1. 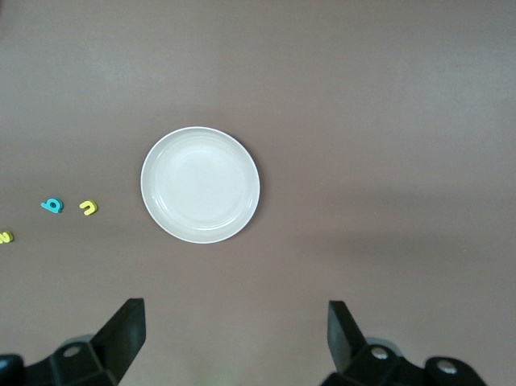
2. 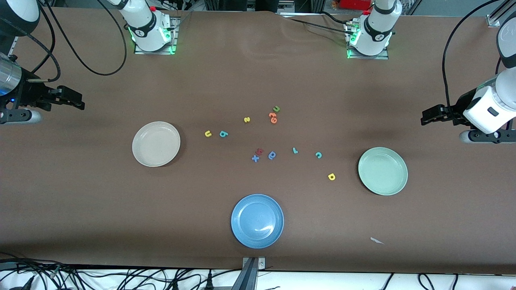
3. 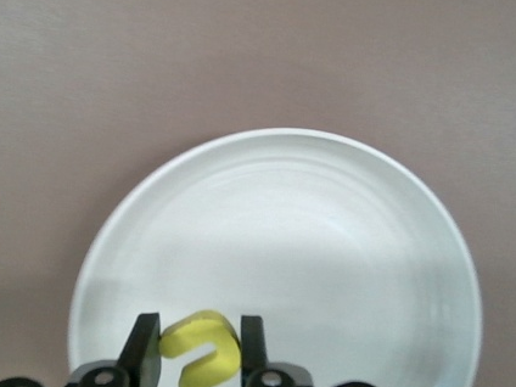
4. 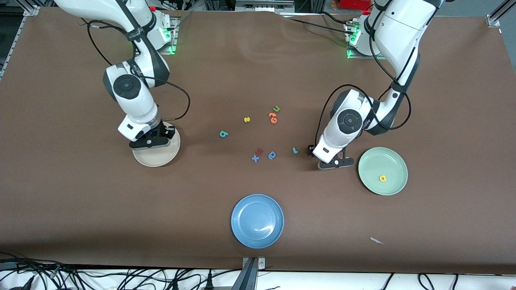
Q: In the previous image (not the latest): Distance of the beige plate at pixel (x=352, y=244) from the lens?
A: The camera is 9.8 inches from the beige plate at pixel (x=352, y=244).
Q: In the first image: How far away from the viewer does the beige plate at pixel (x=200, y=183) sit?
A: The beige plate at pixel (x=200, y=183) sits about 21.2 inches away.
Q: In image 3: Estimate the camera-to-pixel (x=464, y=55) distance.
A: Its depth is about 10.1 inches.
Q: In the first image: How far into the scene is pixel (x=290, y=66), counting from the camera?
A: Estimated at 19.5 inches.
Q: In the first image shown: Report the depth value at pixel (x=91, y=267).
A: Looks like 23.2 inches.
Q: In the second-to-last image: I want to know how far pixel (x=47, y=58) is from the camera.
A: Close to 8.8 inches.
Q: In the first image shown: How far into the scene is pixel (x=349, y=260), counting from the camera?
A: Roughly 22.3 inches.
